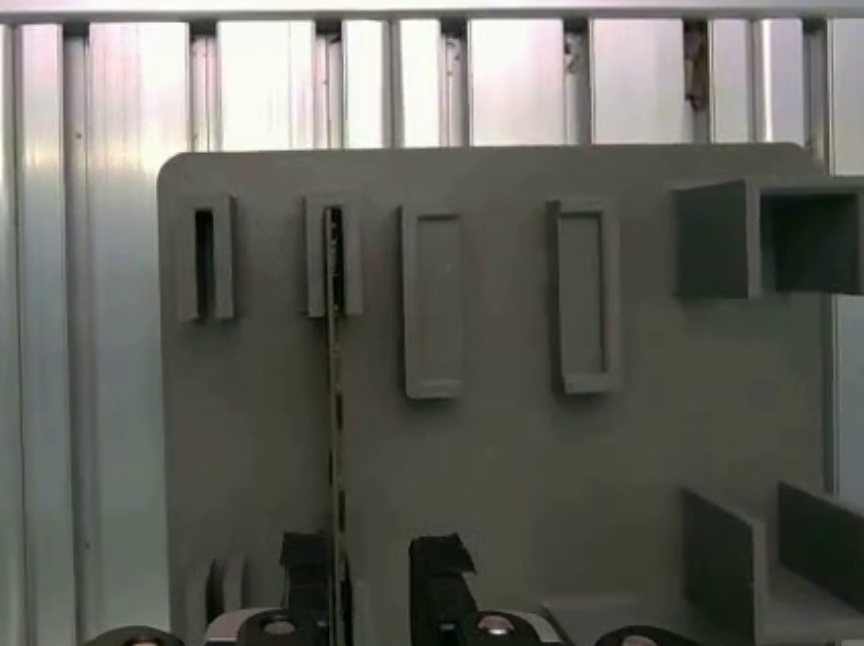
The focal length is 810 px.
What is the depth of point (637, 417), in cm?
25.0
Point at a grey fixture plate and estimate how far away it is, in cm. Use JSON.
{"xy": [560, 484], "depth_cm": 24.9}
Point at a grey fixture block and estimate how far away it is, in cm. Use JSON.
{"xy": [822, 590], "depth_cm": 23.1}
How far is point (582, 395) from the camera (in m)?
0.249
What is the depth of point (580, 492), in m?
0.249
